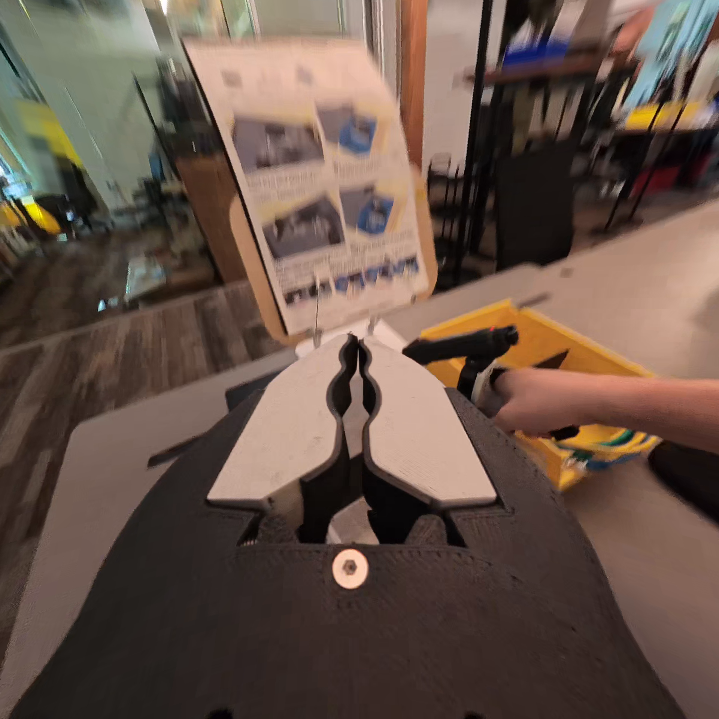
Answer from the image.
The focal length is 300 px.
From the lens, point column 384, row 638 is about 4.3 centimeters away.
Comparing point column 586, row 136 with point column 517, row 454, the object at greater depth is point column 586, row 136.
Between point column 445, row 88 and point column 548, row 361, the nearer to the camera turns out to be point column 548, row 361.
